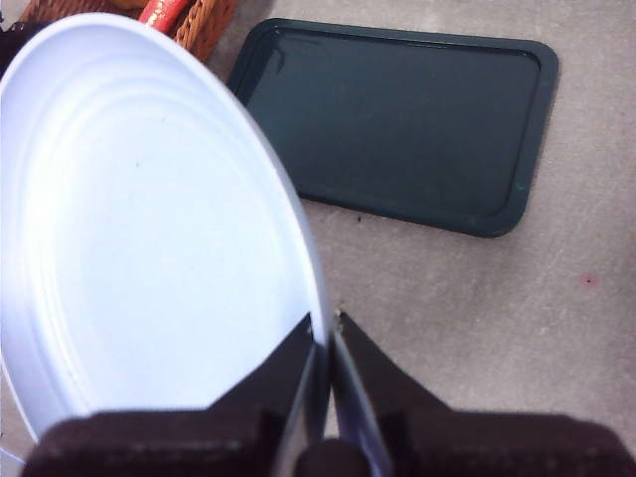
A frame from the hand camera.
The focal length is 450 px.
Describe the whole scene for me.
A dark gripper holds a white plate tilted up on its edge above a greyish-brown surface. A dark rectangular tray lies flat on the surface behind it. At the top left, part of a brown woven basket can be seen with a red item in it.
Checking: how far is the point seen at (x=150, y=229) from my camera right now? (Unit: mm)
175
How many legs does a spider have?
A spider has eight legs.
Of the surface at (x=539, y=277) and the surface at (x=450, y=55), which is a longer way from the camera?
surface at (x=450, y=55)
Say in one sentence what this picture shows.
A gripper is holding a white plate near a dark rectangular tray, with part of a woven basket in the corner.
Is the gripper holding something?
Yes, it is.
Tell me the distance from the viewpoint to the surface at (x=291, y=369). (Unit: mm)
94
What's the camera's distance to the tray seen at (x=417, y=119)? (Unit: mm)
359
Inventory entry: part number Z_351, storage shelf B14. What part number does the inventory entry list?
The inventory entry lists part number Z_351.
